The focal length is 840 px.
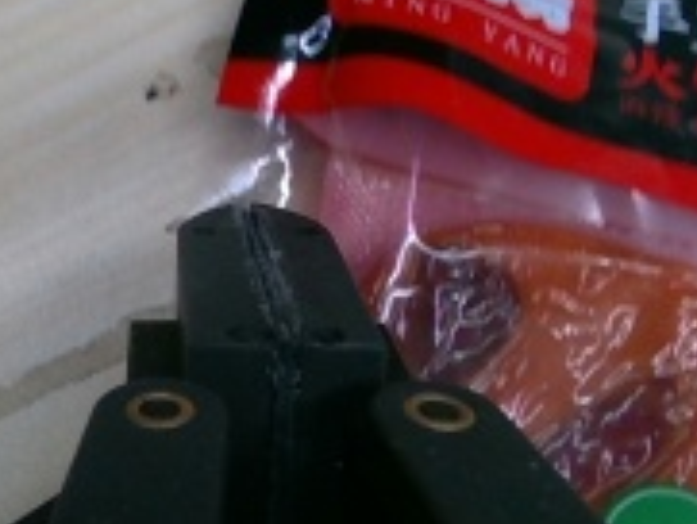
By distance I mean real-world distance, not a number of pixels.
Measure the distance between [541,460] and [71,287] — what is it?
83 millimetres

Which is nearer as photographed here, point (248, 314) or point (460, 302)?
point (248, 314)

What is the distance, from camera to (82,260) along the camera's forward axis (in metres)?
0.130

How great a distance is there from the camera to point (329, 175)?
5.44 inches

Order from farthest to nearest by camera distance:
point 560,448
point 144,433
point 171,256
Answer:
point 171,256, point 560,448, point 144,433

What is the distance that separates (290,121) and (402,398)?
0.072 metres

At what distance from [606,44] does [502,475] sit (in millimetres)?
97

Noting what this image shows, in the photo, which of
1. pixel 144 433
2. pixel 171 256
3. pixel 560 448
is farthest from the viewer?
pixel 171 256

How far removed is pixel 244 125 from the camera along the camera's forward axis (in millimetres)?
141

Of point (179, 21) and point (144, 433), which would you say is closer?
point (144, 433)

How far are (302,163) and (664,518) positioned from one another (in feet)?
0.232

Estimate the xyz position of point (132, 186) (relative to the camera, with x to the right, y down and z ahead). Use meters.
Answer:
(-0.036, -0.012, 0.135)

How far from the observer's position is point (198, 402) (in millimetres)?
72

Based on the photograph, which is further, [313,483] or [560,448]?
[560,448]

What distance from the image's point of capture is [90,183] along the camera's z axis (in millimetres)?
134

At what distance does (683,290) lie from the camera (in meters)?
0.126

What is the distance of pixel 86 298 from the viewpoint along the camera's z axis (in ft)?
0.421

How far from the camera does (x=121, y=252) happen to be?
0.431 ft

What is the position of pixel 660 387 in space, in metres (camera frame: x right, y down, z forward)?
(0.037, 0.015, 0.111)

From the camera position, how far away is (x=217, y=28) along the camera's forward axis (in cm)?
14.6

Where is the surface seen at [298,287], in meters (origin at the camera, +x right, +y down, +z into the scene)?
(-0.006, 0.003, 0.089)

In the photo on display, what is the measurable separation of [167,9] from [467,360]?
3.20 inches

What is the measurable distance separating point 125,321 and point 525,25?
0.260 ft
